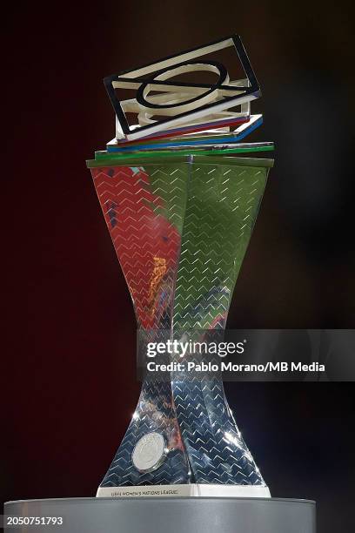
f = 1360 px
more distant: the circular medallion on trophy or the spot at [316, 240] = the spot at [316, 240]
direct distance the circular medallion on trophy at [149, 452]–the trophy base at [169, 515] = 16 cm
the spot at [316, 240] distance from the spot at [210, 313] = 73 cm
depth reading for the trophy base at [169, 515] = 195 cm
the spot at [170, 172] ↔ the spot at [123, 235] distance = 13 cm
